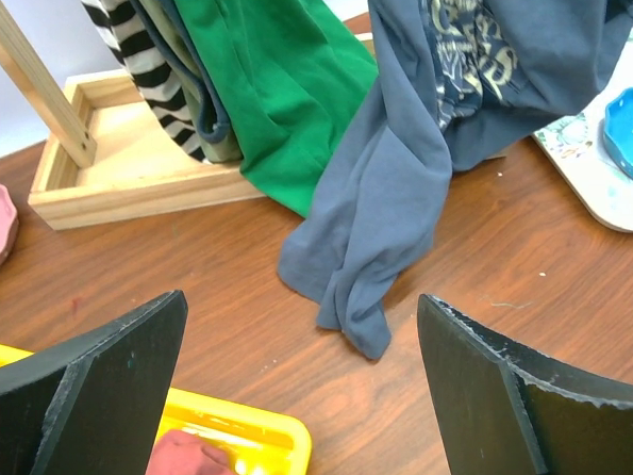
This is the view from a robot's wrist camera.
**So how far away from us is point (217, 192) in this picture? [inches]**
19.2 inches

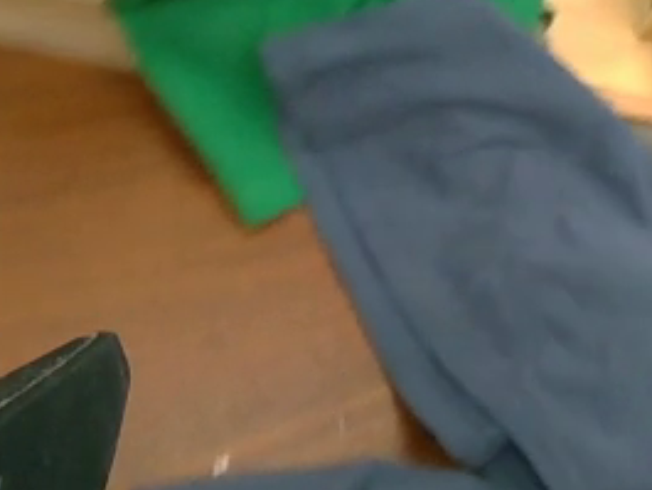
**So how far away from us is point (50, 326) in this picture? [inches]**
16.4 inches

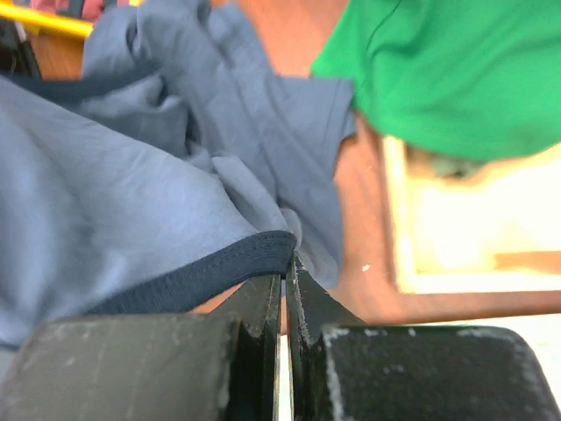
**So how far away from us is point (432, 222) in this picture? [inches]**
13.5 inches

